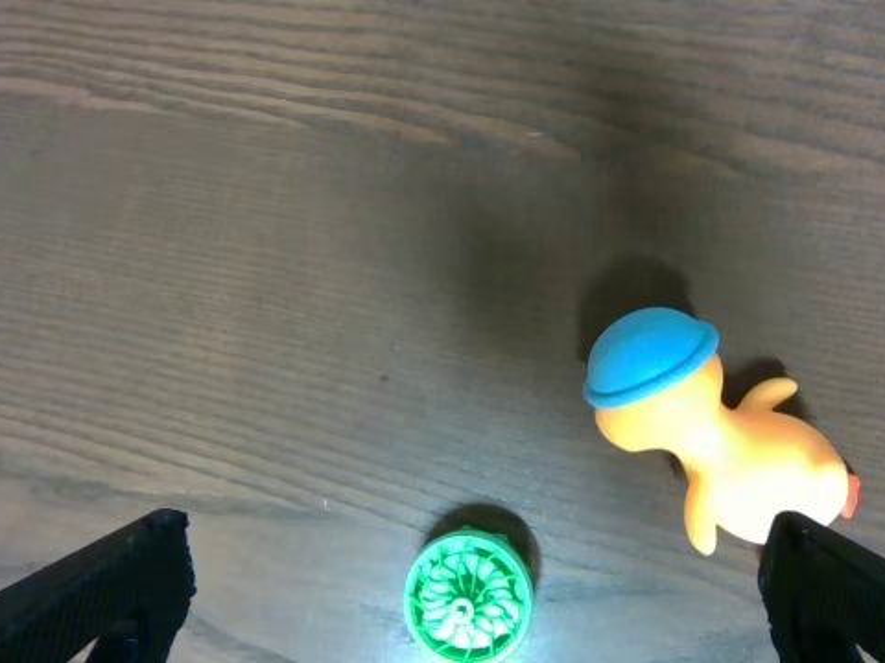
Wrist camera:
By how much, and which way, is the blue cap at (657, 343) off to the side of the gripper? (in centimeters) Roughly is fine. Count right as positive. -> +7
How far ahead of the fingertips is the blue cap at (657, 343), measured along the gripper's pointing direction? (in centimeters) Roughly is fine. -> 12
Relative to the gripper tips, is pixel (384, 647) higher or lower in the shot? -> lower
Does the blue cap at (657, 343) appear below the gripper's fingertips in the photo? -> no
